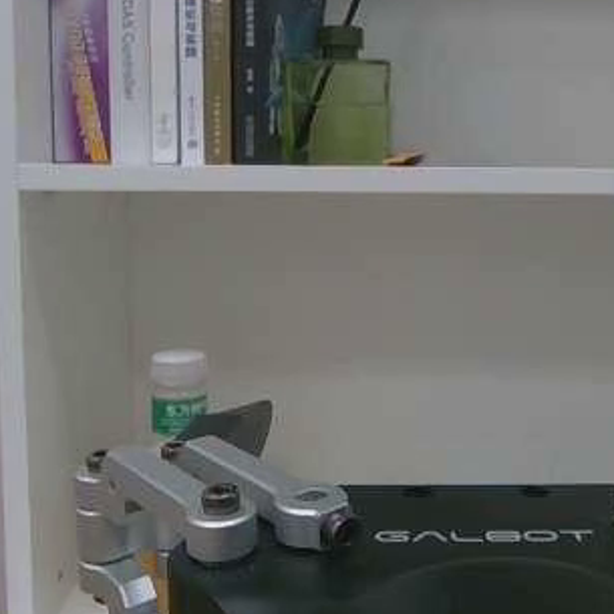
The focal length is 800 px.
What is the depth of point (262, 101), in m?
0.60
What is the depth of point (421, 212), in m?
0.80
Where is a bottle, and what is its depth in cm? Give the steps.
Pixel: (180, 373)
Edges: (151, 395), (206, 395)
Size in pixels = 206 − 151 = 55 px
Physical size ≈ 3.9 cm
Distance from the camera = focal length × physical size ÷ size in pixels = 800 × 3.9 ÷ 55 = 56.7 cm
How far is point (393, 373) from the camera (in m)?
0.81
